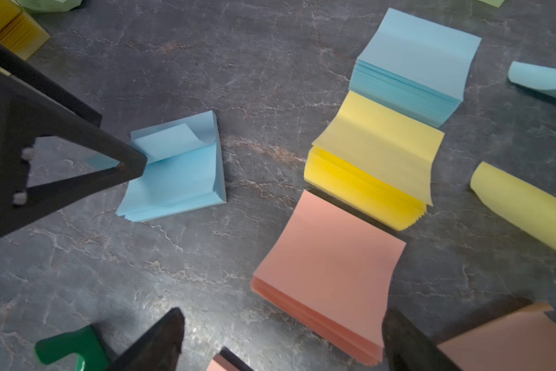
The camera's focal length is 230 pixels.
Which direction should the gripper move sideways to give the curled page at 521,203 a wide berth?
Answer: Left
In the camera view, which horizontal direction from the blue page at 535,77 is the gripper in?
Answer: Left
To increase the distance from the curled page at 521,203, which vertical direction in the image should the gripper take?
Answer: Down
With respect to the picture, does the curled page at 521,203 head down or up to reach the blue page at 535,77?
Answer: Up
